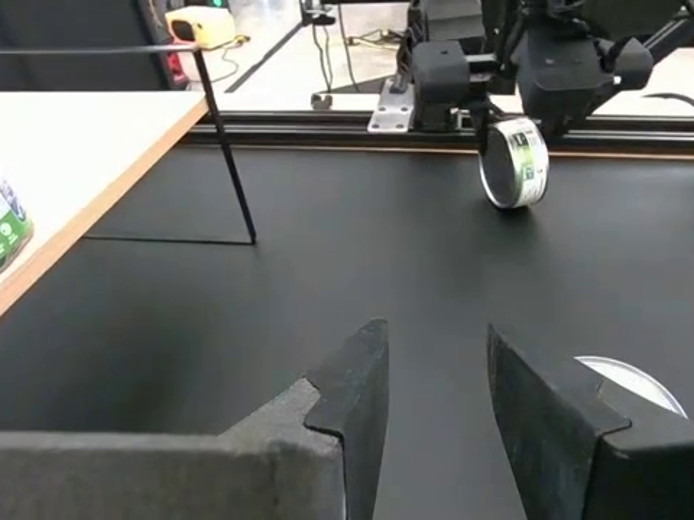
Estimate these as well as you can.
distance between the point at [52, 132] and the point at [101, 423] (mm) = 202
nearer the camera, the point at [52, 132] or the point at [324, 422] = point at [324, 422]
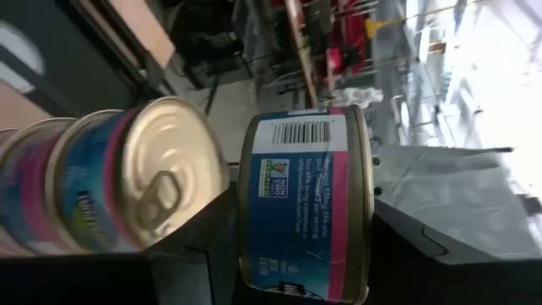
distance between the point at [46, 117] and the point at [11, 124] (mm) = 27
nearer the camera, the point at [333, 32] or the point at [46, 117] = point at [46, 117]
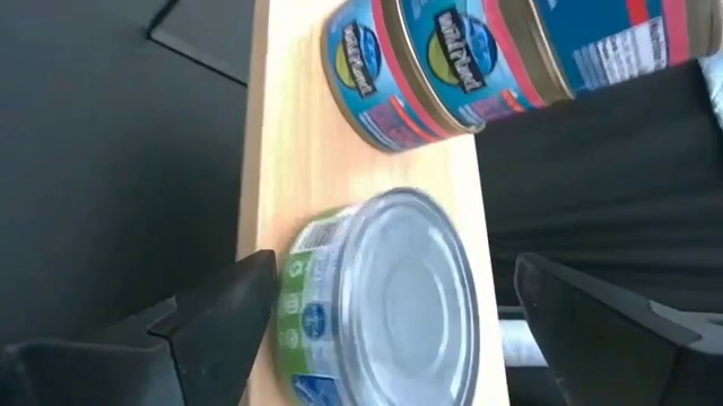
distance between the point at [155, 261] and the point at [216, 244] (mm) = 43
nearer the camera, the point at [281, 276] or the point at [216, 244] = point at [281, 276]
